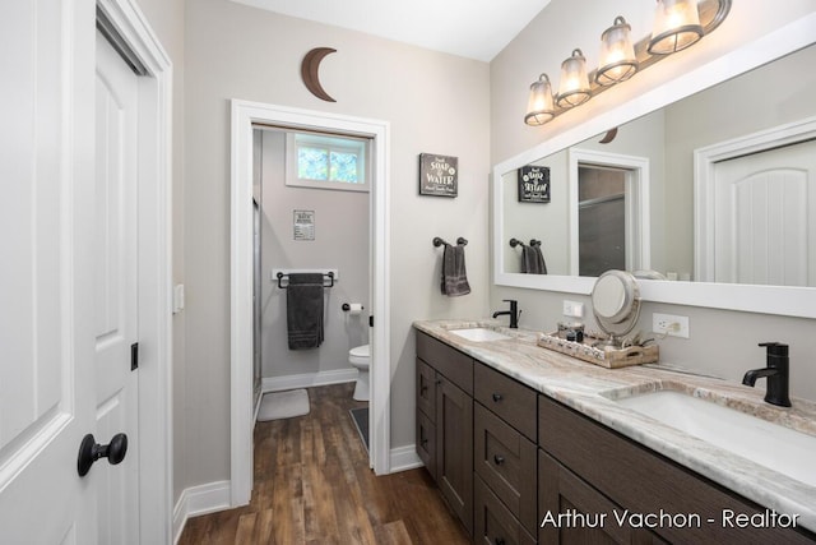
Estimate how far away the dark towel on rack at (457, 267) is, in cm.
215.2
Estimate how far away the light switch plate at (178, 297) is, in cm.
156.7
